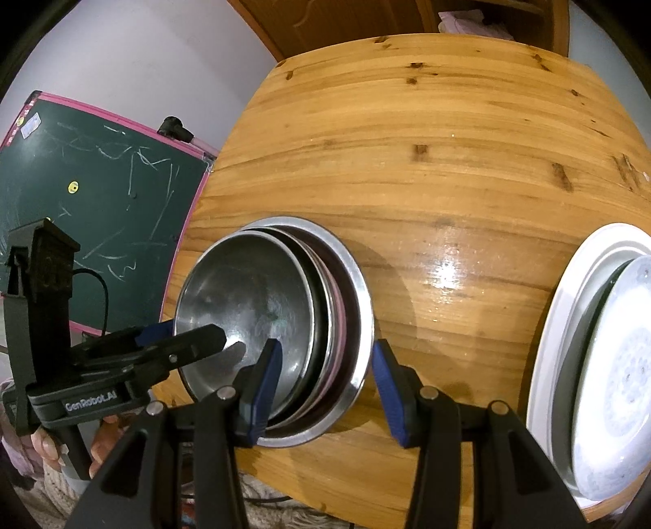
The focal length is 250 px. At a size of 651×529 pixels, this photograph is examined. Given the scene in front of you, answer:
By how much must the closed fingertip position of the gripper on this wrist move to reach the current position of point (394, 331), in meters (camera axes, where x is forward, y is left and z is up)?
(0.034, -0.045, 0.002)

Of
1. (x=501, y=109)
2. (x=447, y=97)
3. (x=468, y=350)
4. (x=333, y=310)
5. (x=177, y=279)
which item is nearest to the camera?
(x=333, y=310)

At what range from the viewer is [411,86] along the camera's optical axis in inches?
8.41

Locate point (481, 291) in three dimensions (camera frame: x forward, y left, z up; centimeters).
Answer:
(14.5, -10.4, -0.7)

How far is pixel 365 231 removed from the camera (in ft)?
0.627

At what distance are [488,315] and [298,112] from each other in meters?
0.314

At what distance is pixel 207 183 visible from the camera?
31.3 centimetres

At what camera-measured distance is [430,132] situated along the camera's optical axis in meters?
0.190

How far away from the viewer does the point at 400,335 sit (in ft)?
0.526

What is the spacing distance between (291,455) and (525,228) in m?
0.256

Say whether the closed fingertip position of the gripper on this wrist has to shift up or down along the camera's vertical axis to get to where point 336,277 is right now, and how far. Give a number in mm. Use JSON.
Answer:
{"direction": "up", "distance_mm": 38}

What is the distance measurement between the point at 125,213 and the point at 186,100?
2.064 ft

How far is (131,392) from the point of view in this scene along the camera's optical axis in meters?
0.078

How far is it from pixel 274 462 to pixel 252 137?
0.386 m

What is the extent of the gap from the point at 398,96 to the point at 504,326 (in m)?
0.257

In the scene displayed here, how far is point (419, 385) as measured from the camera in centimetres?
8.2

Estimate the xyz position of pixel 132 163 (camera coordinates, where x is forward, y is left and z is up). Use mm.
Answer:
(406, 462, 277)

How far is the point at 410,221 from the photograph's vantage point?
0.178 meters

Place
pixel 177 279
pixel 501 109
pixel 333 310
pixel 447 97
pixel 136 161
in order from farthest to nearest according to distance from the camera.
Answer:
pixel 136 161
pixel 177 279
pixel 447 97
pixel 501 109
pixel 333 310

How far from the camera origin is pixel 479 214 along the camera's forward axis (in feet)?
0.512

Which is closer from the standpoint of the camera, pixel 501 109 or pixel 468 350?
pixel 468 350

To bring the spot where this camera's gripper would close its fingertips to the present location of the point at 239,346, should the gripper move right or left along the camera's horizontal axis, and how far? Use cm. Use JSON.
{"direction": "left", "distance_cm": 5.4}

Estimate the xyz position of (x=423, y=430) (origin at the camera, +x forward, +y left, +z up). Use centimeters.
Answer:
(6.3, -3.0, -4.7)

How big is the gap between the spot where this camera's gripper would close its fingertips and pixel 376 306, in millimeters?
58

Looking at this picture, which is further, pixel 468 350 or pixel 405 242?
pixel 405 242

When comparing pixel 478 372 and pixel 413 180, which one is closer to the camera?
pixel 478 372

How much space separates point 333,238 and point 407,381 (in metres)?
0.087
